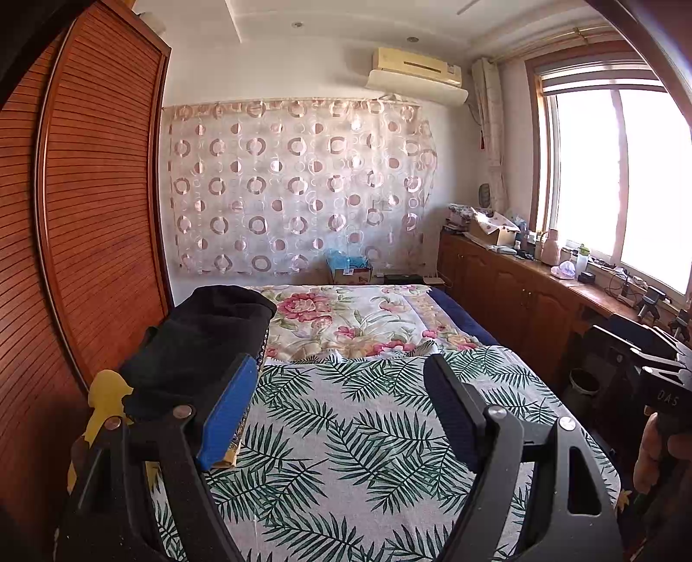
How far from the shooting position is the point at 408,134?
1.921 metres

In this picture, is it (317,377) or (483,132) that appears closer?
(317,377)

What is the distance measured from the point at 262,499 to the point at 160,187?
235.7 cm

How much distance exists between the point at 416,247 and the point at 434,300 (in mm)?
949

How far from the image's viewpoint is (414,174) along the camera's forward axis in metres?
2.057

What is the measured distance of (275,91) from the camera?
165.4 cm

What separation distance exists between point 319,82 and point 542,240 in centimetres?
207.6

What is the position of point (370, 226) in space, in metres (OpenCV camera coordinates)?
(0.258, -0.530, 2.177)

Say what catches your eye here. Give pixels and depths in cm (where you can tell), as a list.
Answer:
- low cabinet [519,303]: 140.5 cm
- floral quilt [346,320]: 121.2 cm
- yellow garment [106,389]
- palm-leaf sheet [346,432]: 34.8 cm

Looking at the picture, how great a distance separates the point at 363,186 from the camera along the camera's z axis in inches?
80.62

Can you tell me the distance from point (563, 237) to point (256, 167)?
2.326 m

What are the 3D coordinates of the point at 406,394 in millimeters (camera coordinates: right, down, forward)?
(115, 178, 422)

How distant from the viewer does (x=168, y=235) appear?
193.4 cm

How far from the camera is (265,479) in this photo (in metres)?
0.267

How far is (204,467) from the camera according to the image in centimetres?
5.6

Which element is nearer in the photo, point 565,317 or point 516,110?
point 565,317

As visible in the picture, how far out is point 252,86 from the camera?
63.06 inches

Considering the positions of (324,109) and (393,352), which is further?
(324,109)
